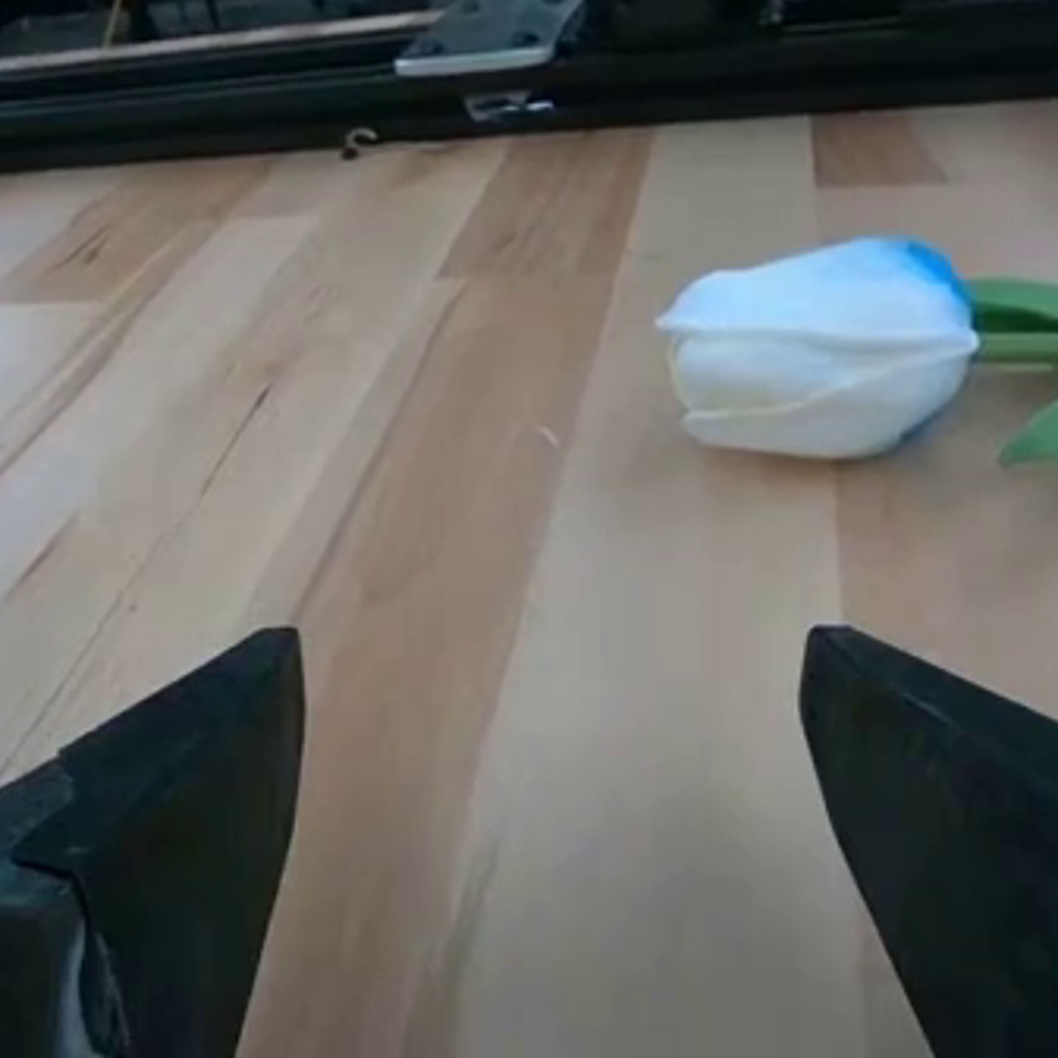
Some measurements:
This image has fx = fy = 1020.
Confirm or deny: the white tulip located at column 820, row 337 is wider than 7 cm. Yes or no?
No
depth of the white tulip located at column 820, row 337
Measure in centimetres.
14.8 cm
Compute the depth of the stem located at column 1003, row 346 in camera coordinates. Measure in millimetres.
170 mm
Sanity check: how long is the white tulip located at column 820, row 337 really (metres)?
0.044 m
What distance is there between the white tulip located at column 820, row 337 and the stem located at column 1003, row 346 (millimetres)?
45 mm
